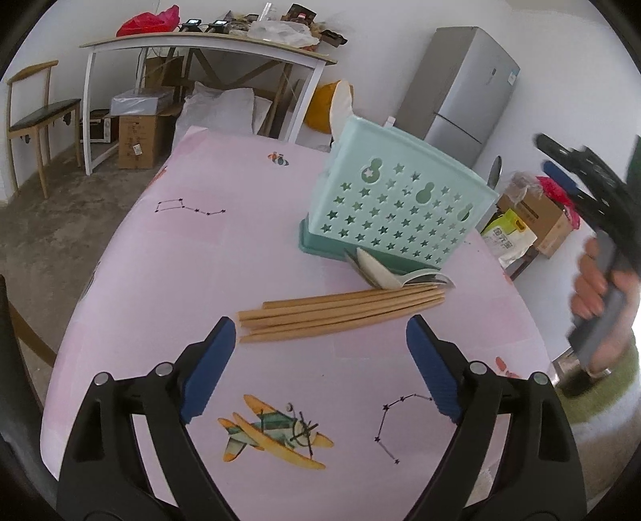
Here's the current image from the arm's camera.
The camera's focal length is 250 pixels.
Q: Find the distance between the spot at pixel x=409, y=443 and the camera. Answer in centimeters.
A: The spot at pixel x=409, y=443 sits about 13.5 centimeters away.
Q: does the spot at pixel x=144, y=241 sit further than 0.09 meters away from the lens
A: yes
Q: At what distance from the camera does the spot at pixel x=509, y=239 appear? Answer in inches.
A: I'd say 41.5 inches.
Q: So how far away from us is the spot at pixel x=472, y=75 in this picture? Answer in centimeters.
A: Looks like 115.6 centimeters.
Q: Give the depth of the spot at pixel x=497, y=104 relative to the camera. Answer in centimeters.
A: It's about 131.3 centimeters away.
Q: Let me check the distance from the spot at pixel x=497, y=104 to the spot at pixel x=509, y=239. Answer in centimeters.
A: I'd say 122.1 centimeters.
